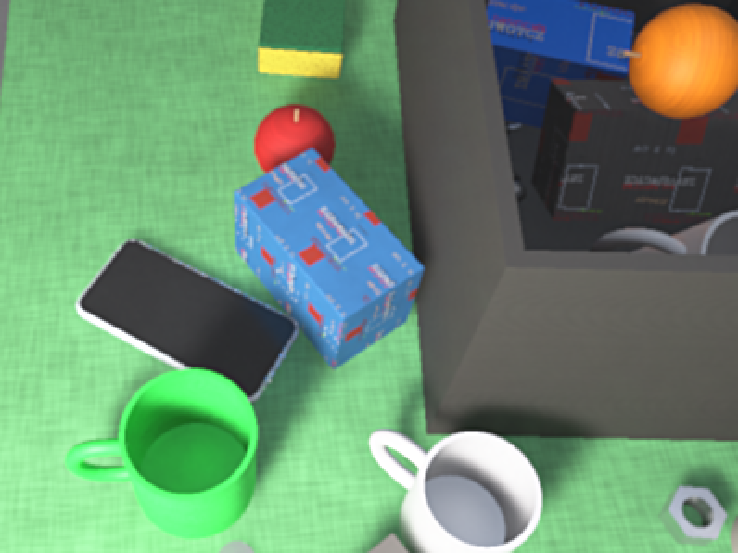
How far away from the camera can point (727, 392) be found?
561 millimetres

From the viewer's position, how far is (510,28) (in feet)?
2.310

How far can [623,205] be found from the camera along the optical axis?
67.4cm

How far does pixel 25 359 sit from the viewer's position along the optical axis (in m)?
0.602

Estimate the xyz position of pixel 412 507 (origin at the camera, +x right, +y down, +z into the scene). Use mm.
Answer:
(24, 137, 531)

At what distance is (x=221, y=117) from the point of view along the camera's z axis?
73.3 centimetres

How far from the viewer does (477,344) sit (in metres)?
0.492

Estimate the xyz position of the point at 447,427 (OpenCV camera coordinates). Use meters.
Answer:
(0.051, 0.101, 0.599)

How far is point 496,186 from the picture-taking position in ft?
1.467

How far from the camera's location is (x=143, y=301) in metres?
0.627
